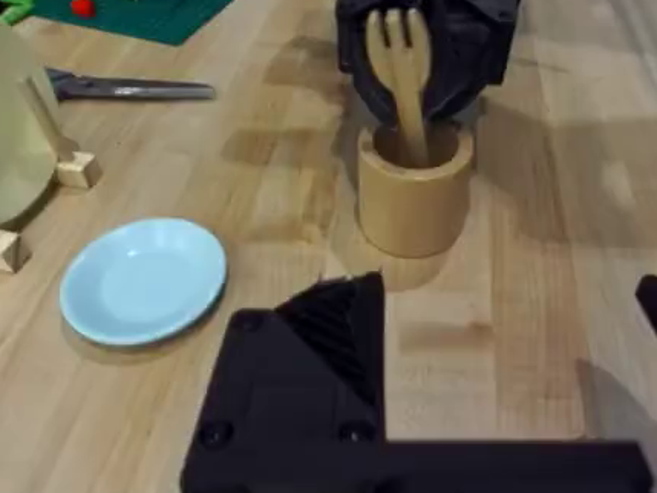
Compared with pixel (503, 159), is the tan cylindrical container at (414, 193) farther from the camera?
no
